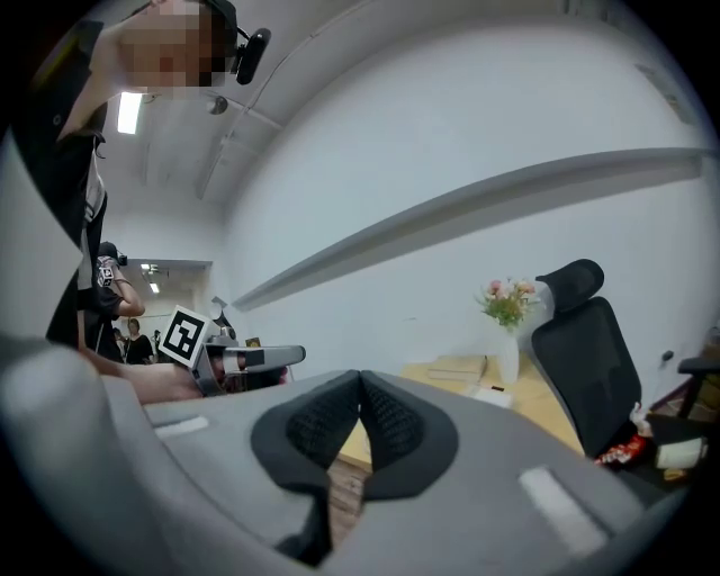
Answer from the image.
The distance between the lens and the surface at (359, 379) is 101 mm.
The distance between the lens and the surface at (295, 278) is 1432 mm.
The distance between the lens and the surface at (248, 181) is 1806 mm.
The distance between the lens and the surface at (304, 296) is 1371 mm.
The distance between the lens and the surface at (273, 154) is 1435 mm.
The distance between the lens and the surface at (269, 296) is 1704 mm.
